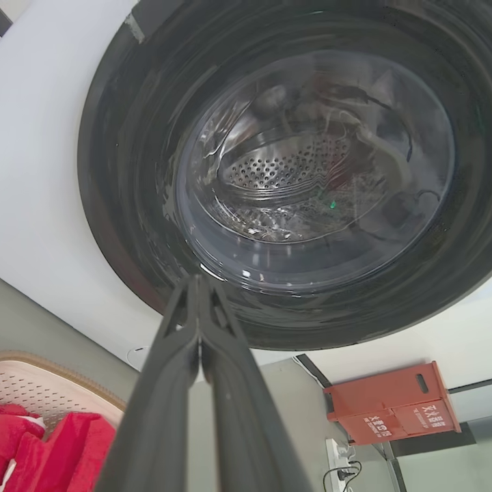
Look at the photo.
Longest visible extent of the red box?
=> 39.3cm.
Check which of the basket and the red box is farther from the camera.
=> The red box.
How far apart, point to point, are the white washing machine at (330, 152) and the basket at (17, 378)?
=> 43.9cm.
